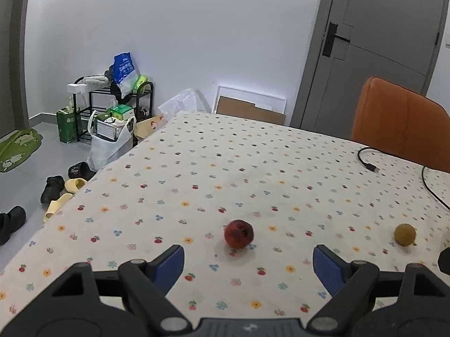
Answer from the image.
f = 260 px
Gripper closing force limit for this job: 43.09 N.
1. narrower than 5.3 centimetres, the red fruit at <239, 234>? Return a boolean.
true
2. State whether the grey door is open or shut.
shut
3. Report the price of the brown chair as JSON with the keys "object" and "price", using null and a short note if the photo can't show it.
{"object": "brown chair", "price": null, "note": "can't tell from the photo"}
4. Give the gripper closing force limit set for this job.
43.09 N
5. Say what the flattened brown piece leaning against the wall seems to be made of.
cardboard
